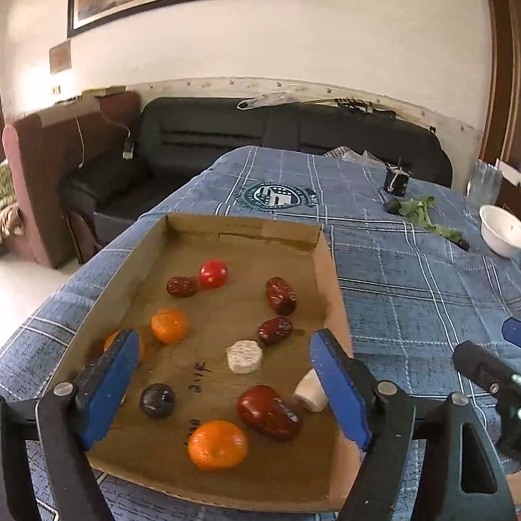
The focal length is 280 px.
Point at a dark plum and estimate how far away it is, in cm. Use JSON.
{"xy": [158, 400], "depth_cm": 16.5}
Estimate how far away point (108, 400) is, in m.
0.078
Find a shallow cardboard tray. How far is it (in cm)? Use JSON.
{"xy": [332, 297], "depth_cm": 24.6}
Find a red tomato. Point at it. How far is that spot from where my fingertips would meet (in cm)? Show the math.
Where the fingertips would meet: pixel (225, 330), depth ≈ 13.1 cm
Red tomato: pixel (213, 273), depth ≈ 27.3 cm
Forward = object depth - fingertip depth = 27.3 - 13.1 = 14.2 cm
Right of the fingertips ≈ -1.1 cm
Down from the fingertips ≈ -1.9 cm
Straight-line distance = √(forward² + right² + down²) = √(14.2² + (-1.1)² + (-1.9)²) = 14.4 cm
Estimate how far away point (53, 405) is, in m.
0.061
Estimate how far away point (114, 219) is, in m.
1.181
